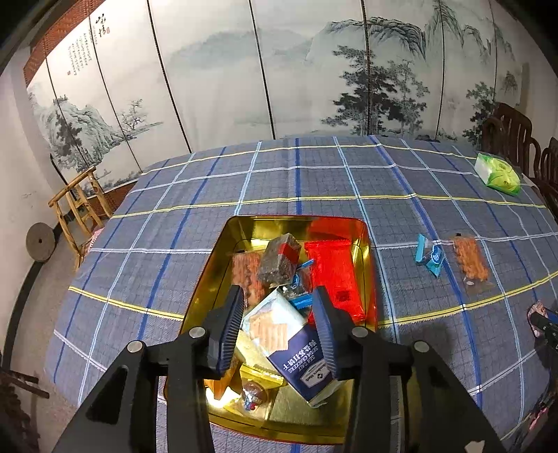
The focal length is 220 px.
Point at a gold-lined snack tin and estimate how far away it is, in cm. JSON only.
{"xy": [223, 244], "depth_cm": 25.9}
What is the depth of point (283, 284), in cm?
22.8
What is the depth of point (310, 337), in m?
0.184
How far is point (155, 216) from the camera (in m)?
0.395
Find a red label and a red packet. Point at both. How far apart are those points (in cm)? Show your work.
Red label: at (290, 252), depth ≈ 23.9 cm
Red packet: at (333, 275), depth ≈ 23.5 cm
Difference in the image plane ≈ 5.6 cm
Depth difference = 23.9 - 23.5 = 0.4 cm
Straight-line distance = √(difference in the image plane² + depth difference²) = √(5.6² + 0.4²) = 5.6 cm
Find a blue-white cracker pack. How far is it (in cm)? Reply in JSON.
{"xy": [289, 335], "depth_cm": 18.8}
